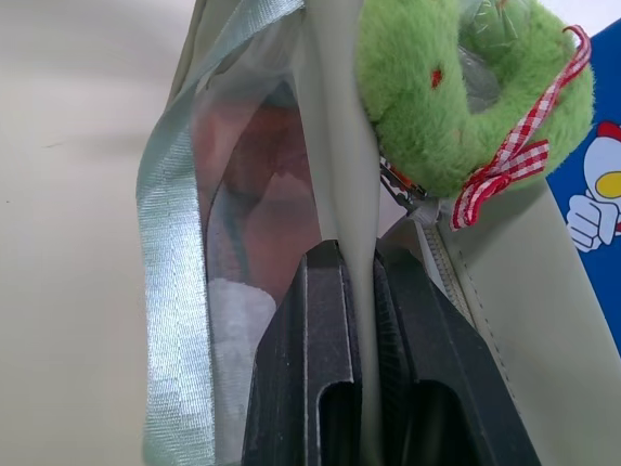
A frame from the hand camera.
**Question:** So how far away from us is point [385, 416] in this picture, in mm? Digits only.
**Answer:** 67

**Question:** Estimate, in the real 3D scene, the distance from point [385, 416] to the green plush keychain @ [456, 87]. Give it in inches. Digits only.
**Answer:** 2.5

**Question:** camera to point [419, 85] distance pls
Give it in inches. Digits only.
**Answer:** 3.2

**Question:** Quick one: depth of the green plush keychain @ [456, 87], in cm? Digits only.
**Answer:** 8.6

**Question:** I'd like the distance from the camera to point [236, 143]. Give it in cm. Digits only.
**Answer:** 13.8

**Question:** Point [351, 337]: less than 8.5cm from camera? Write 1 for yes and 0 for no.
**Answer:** 1

